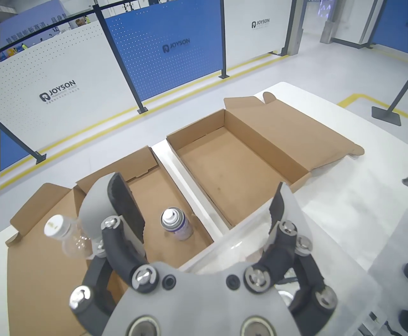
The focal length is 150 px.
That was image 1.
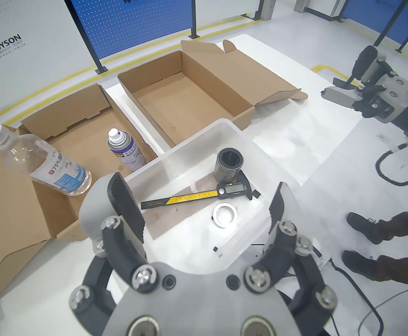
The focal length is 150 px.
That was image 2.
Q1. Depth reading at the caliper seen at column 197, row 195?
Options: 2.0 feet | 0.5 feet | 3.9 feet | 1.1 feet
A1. 1.1 feet

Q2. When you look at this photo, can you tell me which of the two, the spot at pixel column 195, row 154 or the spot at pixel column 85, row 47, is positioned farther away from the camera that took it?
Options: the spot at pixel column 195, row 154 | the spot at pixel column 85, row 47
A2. the spot at pixel column 85, row 47

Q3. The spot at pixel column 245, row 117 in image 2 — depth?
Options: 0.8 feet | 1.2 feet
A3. 1.2 feet

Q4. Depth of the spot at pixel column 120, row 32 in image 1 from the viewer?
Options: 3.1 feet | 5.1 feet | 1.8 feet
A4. 5.1 feet

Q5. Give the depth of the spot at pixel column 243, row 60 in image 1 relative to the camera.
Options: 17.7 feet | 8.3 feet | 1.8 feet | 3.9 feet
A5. 8.3 feet

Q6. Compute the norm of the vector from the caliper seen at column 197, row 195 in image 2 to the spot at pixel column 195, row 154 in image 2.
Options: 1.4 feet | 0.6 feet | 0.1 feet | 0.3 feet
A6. 0.3 feet

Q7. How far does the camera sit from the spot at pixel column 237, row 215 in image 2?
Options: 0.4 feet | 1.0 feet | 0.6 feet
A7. 1.0 feet

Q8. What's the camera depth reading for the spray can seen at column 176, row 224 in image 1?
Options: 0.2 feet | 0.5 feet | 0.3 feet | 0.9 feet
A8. 0.9 feet

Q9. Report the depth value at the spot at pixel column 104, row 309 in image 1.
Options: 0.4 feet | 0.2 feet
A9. 0.2 feet

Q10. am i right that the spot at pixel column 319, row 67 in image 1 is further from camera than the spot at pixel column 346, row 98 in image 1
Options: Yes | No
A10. Yes

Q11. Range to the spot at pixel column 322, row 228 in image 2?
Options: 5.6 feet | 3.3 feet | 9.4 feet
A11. 3.3 feet

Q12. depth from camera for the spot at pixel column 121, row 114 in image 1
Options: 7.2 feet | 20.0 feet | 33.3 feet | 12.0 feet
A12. 7.2 feet

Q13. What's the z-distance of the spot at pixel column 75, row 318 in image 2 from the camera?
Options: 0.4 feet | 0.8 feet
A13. 0.8 feet

